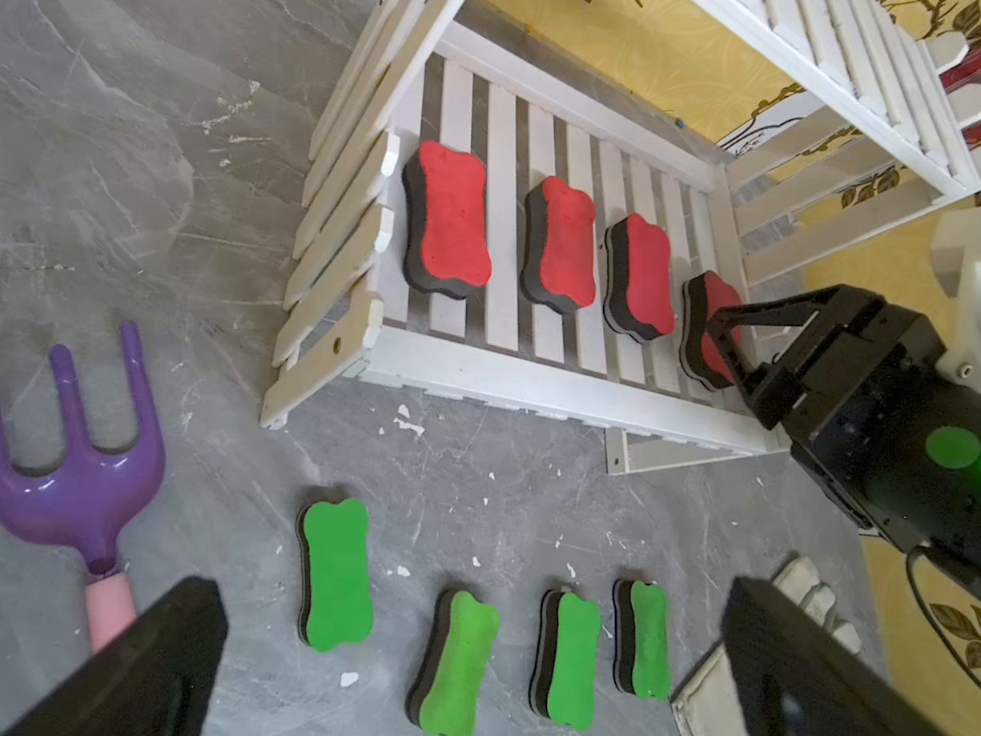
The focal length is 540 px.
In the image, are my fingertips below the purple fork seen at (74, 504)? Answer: Yes.
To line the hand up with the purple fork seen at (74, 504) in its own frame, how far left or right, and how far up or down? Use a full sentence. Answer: The in-plane displacement from the gripper axis to the purple fork seen at (74, 504) amounts to 19.2 cm to the left and 11.2 cm down.
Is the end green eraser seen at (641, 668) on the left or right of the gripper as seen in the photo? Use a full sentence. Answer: From the hand's current position, the end green eraser seen at (641, 668) is to the right.
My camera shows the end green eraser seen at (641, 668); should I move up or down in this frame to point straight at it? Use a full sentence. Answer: In the wrist camera frame, the gripper points at the end green eraser seen at (641, 668) by going down.
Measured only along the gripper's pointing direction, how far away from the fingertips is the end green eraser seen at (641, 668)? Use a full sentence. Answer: Along where the gripper points, the separation between its tips and the end green eraser seen at (641, 668) is 17.2 cm.
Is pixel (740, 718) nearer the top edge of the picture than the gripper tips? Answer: No.
